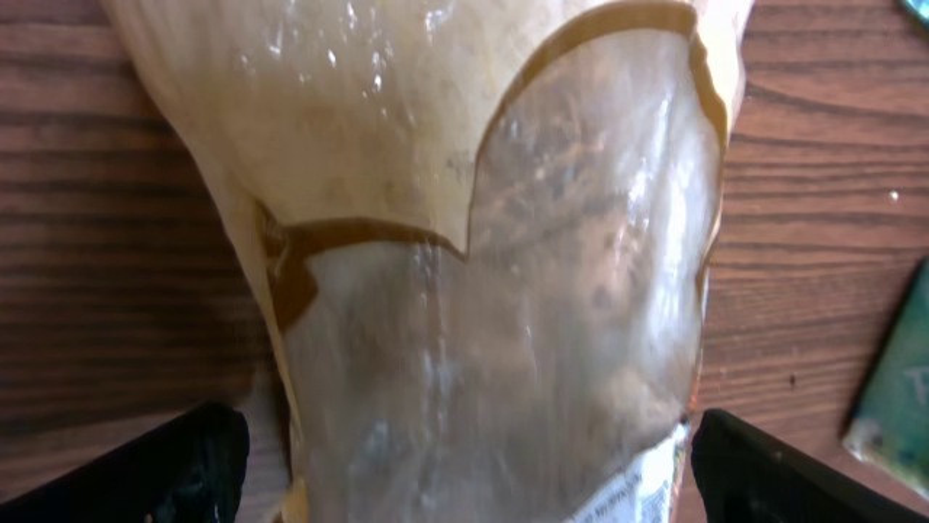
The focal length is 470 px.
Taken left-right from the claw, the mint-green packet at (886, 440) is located 5.6 inches right.
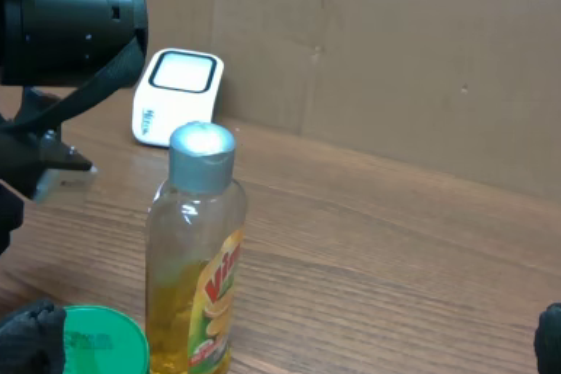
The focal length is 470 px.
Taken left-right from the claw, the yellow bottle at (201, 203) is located 2.1 inches left.
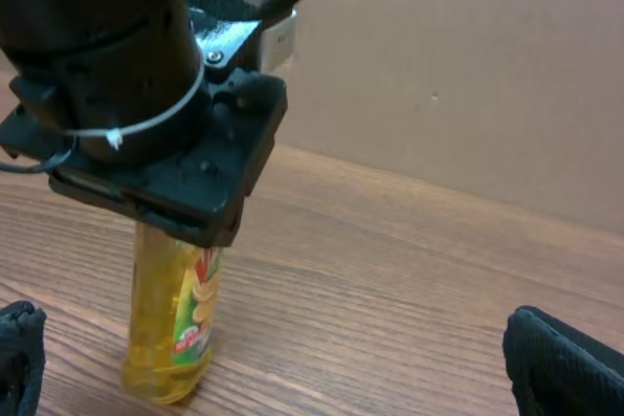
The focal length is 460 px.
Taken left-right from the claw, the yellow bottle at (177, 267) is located 2.1 inches left.
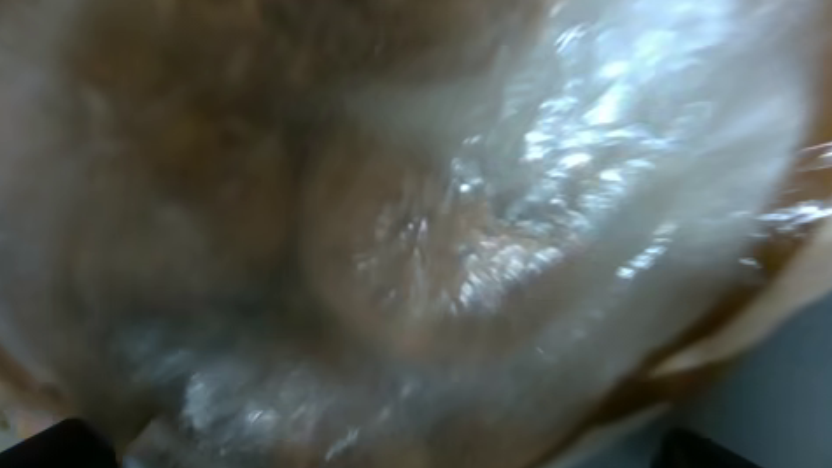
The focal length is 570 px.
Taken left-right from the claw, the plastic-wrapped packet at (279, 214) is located 0.6 inches left.
